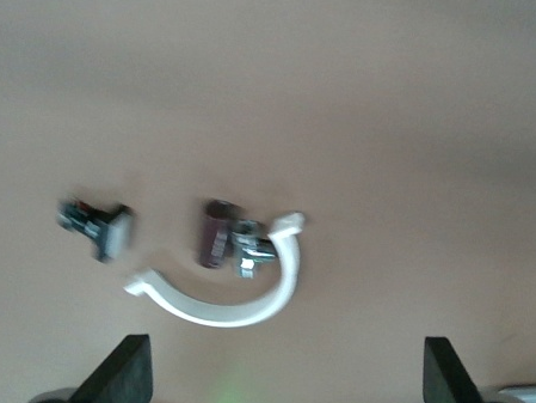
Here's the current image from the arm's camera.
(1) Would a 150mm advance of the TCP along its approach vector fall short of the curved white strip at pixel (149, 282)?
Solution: yes
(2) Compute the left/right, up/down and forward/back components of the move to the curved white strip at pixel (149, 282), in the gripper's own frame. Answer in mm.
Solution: 161mm left, then 63mm down, then 305mm forward
